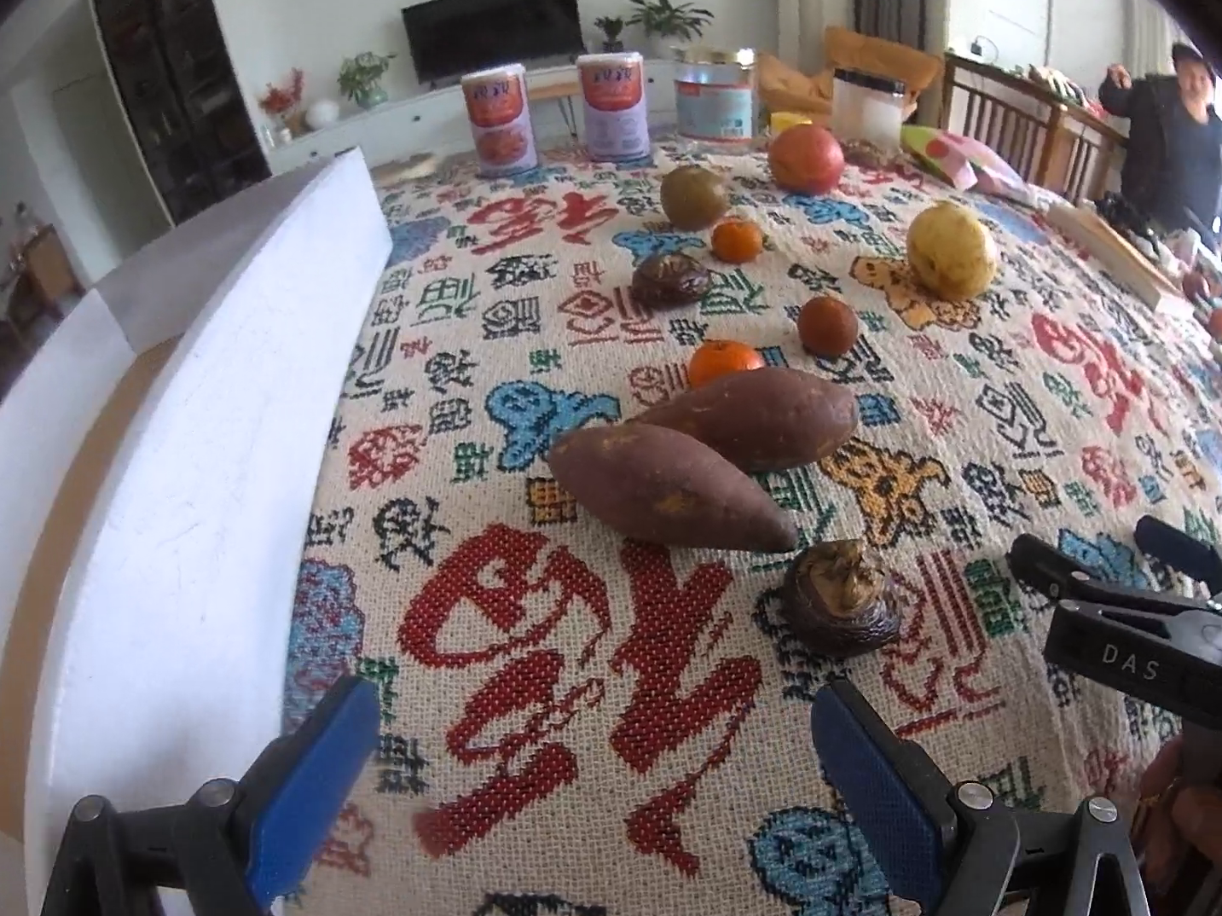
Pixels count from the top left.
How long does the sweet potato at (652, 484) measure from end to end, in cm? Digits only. 7.6
